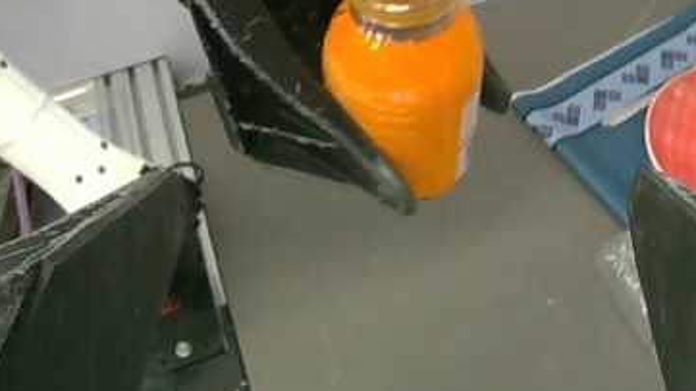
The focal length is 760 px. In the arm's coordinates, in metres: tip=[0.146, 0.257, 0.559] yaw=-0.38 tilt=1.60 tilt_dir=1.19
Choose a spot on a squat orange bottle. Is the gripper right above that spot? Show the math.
Squat orange bottle: at (405, 47)
Spot straight below the gripper: below the image
Error right in the image ≈ -0.004 m
Error up in the image ≈ 0.104 m
Image right, in the arm's axes = (cos(yaw), sin(yaw)) = (cos(-0.38), sin(-0.38)) = (0.929, -0.371)
Image up, in the arm's axes = (-sin(yaw), cos(yaw)) = (0.371, 0.929)
Move = error right × image right + error up × image up = -0.004 × (0.929, -0.371) + 0.104 × (0.371, 0.929) = (0.035, 0.098) m
Target = tip + move = (0.146, 0.257) + (0.035, 0.098) = (0.181, 0.355) m
Distance to move = √(0.035² + 0.098²) = 0.104 m
Lined up (within 0.02 m)? 0.104 ≥ 0.02, so no
